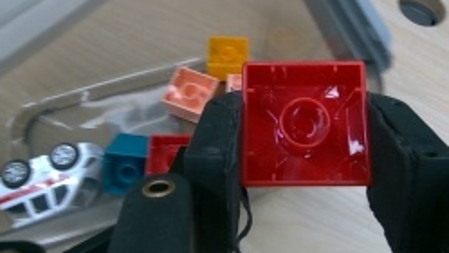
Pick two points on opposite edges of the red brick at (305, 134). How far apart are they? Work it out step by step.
True size ≈ 3.2 cm
Edge pixels: (305, 62), (305, 185)
Apparent size = 185 − 62 = 123 px
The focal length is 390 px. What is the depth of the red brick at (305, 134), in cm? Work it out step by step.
Depth = focal length × true size ÷ apparent size = 390 × 3.2 ÷ 123 = 10.1 cm
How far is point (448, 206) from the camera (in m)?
0.074
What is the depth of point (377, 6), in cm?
38.6
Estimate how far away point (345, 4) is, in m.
0.216
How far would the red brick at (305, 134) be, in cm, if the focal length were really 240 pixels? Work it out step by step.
Depth = focal length × true size ÷ apparent size = 240 × 3.2 ÷ 123 = 6.2 cm
